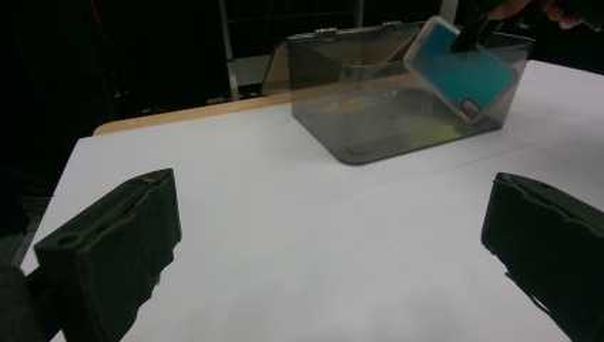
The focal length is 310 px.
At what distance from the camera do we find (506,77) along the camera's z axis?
329 mm

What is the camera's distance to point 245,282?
0.200m

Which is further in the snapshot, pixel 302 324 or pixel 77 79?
pixel 77 79

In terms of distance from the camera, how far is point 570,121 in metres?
0.384

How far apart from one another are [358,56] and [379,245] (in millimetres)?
307

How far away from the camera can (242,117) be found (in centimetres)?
42.2

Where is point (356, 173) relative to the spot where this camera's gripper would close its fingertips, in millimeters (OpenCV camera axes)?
(44, -6, 189)

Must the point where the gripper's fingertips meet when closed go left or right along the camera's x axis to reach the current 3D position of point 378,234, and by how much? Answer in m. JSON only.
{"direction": "right", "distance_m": 0.048}

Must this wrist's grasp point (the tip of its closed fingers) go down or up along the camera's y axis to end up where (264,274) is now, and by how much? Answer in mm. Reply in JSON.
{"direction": "down", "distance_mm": 61}

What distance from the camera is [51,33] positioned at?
1138 millimetres

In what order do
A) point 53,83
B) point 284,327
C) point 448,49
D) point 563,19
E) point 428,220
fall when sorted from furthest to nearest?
point 53,83 > point 448,49 > point 563,19 > point 428,220 > point 284,327

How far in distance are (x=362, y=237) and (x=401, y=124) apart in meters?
0.131

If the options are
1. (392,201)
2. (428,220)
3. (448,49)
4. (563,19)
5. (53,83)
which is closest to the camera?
(428,220)

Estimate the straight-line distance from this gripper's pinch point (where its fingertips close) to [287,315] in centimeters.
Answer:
10.4

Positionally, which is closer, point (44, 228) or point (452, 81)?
point (44, 228)

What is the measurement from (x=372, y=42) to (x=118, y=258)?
1.459ft

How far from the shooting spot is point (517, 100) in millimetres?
448

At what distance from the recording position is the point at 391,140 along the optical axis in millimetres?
310

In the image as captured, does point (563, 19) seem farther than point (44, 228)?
Yes

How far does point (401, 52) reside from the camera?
0.461m

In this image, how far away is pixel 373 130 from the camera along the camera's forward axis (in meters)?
0.296

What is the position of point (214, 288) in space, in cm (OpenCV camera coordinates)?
(-5.6, 7.5, 19.8)

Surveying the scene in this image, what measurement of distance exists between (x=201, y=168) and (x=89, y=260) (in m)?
0.269

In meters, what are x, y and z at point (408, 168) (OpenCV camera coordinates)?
(0.105, -0.003, 0.306)

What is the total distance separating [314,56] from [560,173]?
264 mm

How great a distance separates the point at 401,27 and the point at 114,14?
1.547 meters

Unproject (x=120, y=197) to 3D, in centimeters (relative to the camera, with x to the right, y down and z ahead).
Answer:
(-4.3, 0.6, 7.3)
